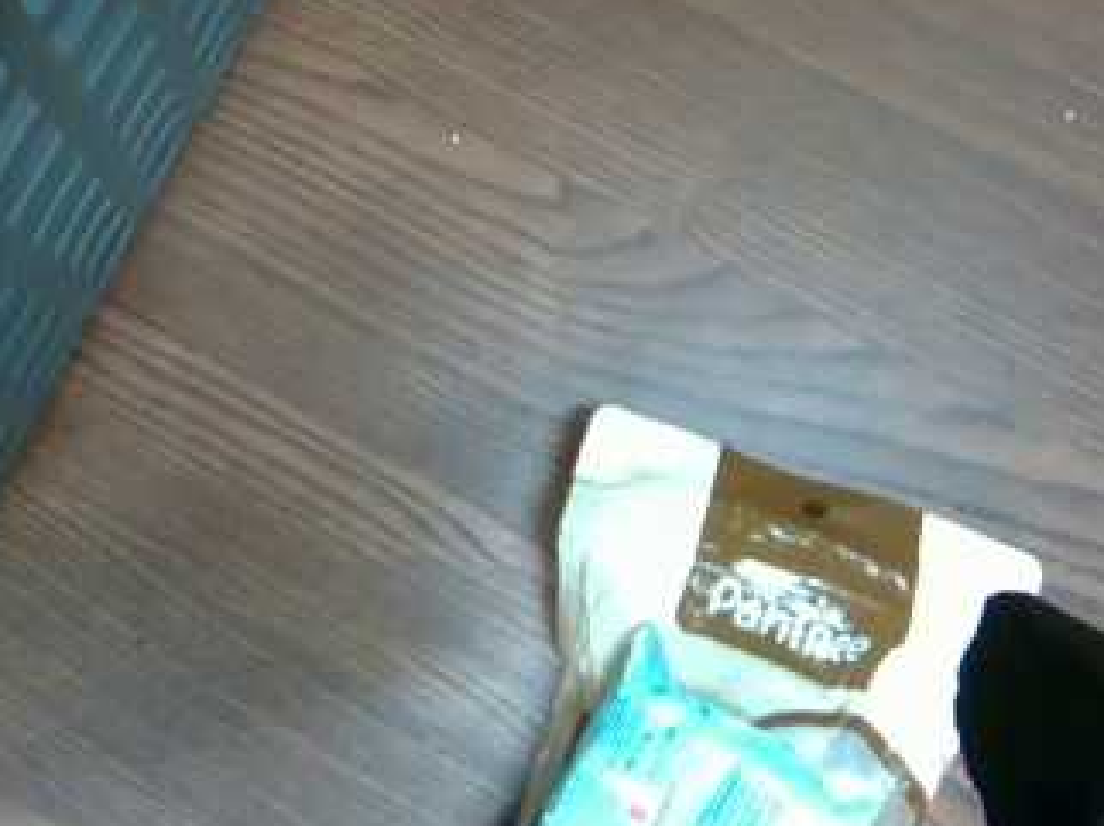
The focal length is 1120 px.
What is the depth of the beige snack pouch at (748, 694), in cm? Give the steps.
True size ≈ 12.8 cm
Edges: (559, 631), (946, 760)
Size in pixels = √((946 − 559)² + (760 − 631)²) = 408 px
Distance = focal length × true size / size in pixels = 1120 × 12.8 / 408 = 35.1 cm
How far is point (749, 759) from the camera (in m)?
0.33
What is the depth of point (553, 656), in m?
0.39
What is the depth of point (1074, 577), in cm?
39.5
